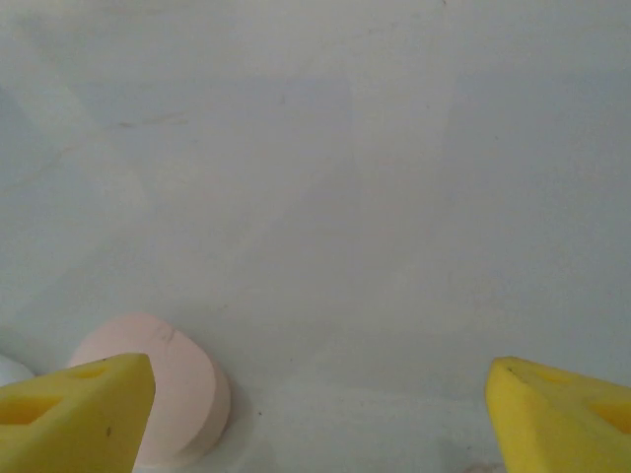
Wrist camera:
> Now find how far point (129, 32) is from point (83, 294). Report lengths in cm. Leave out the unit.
26.6
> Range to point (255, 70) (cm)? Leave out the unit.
27.5
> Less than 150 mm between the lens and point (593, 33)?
No
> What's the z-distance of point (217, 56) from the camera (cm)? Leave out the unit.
29.4
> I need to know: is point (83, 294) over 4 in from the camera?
Yes
